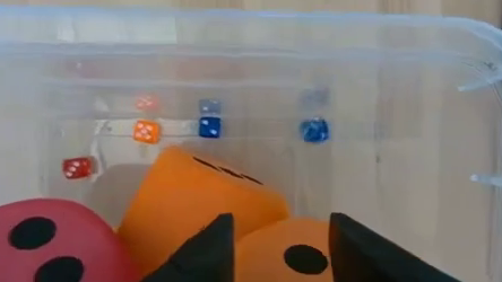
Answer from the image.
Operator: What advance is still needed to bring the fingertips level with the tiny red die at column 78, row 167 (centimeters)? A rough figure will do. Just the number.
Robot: 14
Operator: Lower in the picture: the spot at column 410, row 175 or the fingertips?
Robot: the fingertips
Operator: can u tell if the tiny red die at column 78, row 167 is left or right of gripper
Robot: left
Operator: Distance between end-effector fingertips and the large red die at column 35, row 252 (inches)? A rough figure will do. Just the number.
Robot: 4
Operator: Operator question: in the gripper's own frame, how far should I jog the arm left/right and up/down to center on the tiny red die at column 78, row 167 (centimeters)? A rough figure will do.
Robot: 13 to the left / 3 down
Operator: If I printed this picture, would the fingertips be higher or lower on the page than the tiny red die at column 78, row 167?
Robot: lower
